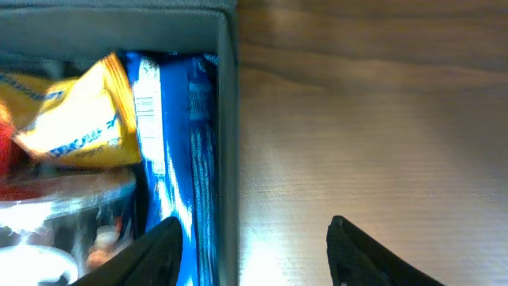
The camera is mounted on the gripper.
Hey, the gripper's getting a bit close to the yellow snack packet — which way should it scoot sideways to line up?
=> Left.
Does moving the gripper forward 3 cm result in the fingertips stopping short of the box at (60,32)? (yes/no)
=> Yes.
i want the yellow snack packet at (73,116) where the box at (60,32) is. how far left/right, up/down and forward/back in camera terms?
=> Left by 1.0 cm, up by 4.2 cm, forward by 0.5 cm.
